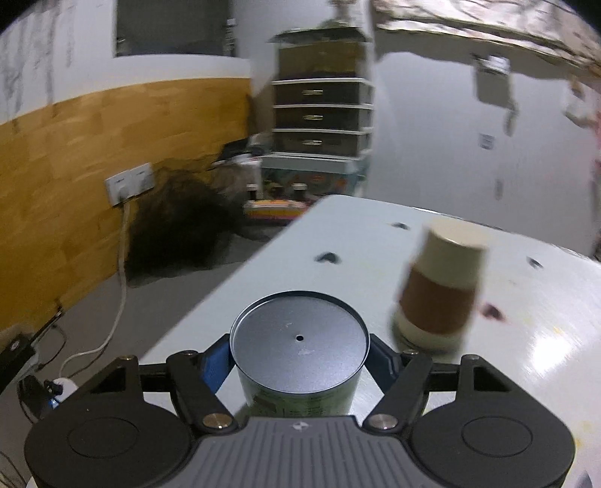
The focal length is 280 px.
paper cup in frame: true
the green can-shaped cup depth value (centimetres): 13.1
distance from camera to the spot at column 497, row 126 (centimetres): 72.8
